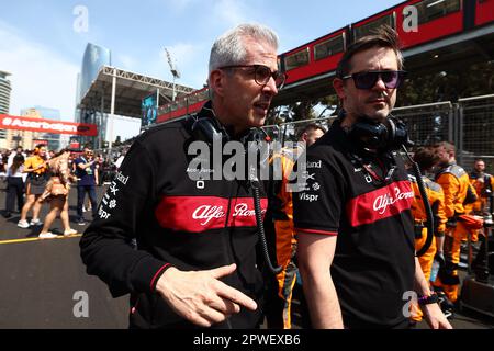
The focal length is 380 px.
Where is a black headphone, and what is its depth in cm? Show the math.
Position in the image: (219, 131)
Edges: (190, 122), (265, 139)
Size in the image = sqrt((265 - 190)^2 + (139 - 122)^2) = 77 px
True size ≈ 17.9 cm
Distance from the camera = focal length * true size / size in the image = 380 * 17.9 / 77 = 88.3 cm
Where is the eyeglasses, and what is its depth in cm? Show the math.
Position in the image: (262, 74)
Edges: (220, 67), (285, 79)
Size in the image = sqrt((285 - 220)^2 + (79 - 67)^2) = 66 px
True size ≈ 16.3 cm
Distance from the camera = focal length * true size / size in the image = 380 * 16.3 / 66 = 93.8 cm
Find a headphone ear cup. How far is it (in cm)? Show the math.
Position in the image: (369, 134)
Edges: (350, 131), (386, 137)
Size in the image = sqrt((386 - 350)^2 + (137 - 131)^2) = 36 px
True size ≈ 9.2 cm
Distance from the camera = focal length * true size / size in the image = 380 * 9.2 / 36 = 97.1 cm
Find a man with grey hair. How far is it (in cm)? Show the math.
Position in the image: (190, 204)
Edges: (150, 327), (247, 24)
Size in the image = sqrt((247 - 150)^2 + (327 - 24)^2) = 318 px
True size ≈ 70.2 cm
Distance from the camera = focal length * true size / size in the image = 380 * 70.2 / 318 = 83.9 cm
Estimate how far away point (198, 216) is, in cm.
84.0
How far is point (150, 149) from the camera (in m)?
0.828
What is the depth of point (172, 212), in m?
0.826
